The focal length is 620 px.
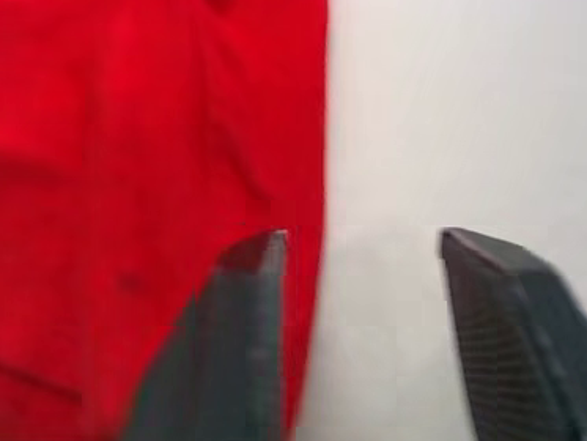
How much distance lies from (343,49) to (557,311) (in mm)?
88

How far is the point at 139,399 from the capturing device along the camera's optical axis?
0.212 feet

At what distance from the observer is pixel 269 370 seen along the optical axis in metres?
0.066

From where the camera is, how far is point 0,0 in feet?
0.497

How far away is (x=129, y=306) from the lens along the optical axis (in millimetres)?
109

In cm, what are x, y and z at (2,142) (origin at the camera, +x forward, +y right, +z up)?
(13.4, -6.4, 1.7)

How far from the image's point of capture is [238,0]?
0.148 meters

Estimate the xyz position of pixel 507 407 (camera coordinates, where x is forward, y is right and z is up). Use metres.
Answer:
(0.073, 0.025, -0.022)

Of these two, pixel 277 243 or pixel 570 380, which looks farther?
pixel 277 243

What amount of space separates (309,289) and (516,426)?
5.0cm

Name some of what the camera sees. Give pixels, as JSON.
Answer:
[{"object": "red hem", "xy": [30, 59]}]

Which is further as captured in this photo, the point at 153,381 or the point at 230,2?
the point at 230,2

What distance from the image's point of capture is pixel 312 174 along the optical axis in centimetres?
12.6

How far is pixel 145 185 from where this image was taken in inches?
4.65

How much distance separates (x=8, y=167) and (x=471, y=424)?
104 millimetres

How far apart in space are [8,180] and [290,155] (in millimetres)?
59

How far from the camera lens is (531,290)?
71mm
